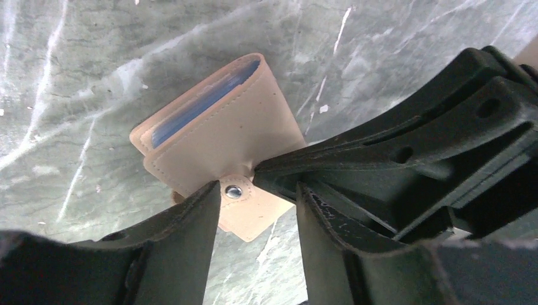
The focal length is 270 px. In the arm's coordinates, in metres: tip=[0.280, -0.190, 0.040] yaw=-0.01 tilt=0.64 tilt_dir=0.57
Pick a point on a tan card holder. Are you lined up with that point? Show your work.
Tan card holder: pixel (243, 131)
Spot straight below the gripper: (254, 183)
Gap right in the picture ≈ 0.000 m
Gap up in the picture ≈ 0.028 m
Picture right, in the arm's axes = (cos(yaw), sin(yaw)) = (cos(-0.01), sin(-0.01)) = (1.000, -0.010)
Picture up, in the arm's axes = (-sin(yaw), cos(yaw)) = (0.010, 1.000)
Move = gap right × picture right + gap up × picture up = 0.000 × (1.000, -0.010) + 0.028 × (0.010, 1.000) = (0.000, 0.028) m
Goal = tip + move = (0.280, -0.190) + (0.000, 0.028) = (0.280, -0.162) m
Distance to move = √(0.000² + 0.028²) = 0.028 m
Lined up (within 0.02 m)? 0.028 ≥ 0.02, so no
